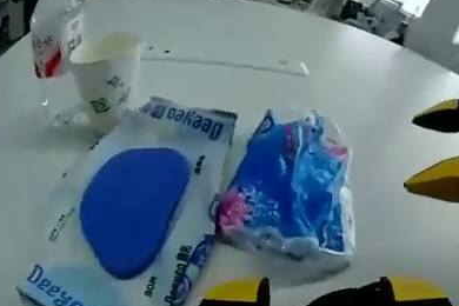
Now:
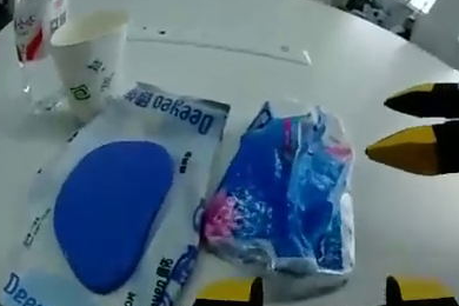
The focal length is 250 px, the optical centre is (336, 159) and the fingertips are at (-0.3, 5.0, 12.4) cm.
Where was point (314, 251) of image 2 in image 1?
[317, 235]
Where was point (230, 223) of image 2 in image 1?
[241, 214]
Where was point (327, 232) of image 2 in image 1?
[329, 220]
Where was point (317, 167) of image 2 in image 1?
[317, 164]
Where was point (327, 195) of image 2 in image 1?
[327, 187]
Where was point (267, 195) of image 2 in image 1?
[273, 190]
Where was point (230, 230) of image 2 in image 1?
[242, 220]
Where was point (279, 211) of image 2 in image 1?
[284, 202]
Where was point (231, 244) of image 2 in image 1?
[243, 231]
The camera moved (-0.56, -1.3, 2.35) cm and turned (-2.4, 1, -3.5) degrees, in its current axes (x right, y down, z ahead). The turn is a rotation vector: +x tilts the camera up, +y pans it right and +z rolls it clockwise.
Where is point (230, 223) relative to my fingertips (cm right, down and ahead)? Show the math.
Match in image 1: (241, 214)
Lens distortion: too large to triangulate
Depth by eye ≈ 14.5 cm
Right of the camera ≈ -6.7 cm
Down from the camera ≈ 4.0 cm
From the fingertips = (right, down, depth) - fingertips = (-6.7, 4.0, 14.5) - (-0.3, 5.0, 12.4) = (-6.4, -1.0, 2.1) cm
Between the fingers? no
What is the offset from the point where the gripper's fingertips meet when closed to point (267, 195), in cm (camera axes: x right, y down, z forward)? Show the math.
Match in image 1: (273, 190)
Lens distortion: too large to triangulate
Depth by eye ≈ 15.7 cm
Right of the camera ≈ -4.5 cm
Down from the camera ≈ 2.3 cm
From the fingertips = (right, down, depth) - fingertips = (-4.5, 2.3, 15.7) - (-0.3, 5.0, 12.4) = (-4.2, -2.7, 3.3) cm
Between the fingers? no
